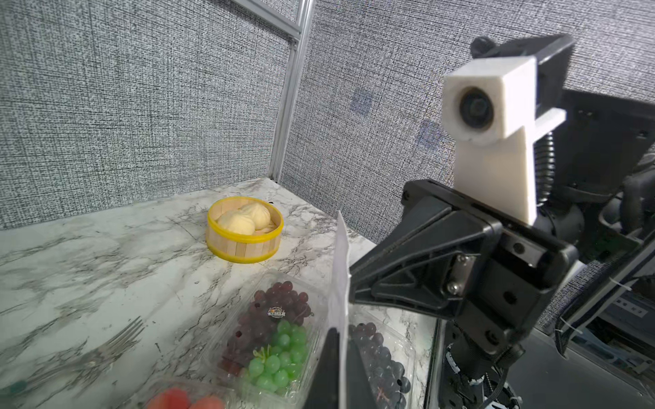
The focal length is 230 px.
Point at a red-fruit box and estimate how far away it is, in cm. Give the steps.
Pixel: (166, 392)
Edge pixels: (136, 393), (234, 393)
Apparent size = 234 - 136 = 98 px
Actual size ≈ 11.2 cm
Distance = focal length * actual size / apparent size = 230 * 11.2 / 98 = 26.3 cm
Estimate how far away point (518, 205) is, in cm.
12.4
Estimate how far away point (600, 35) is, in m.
0.448
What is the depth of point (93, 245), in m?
0.396
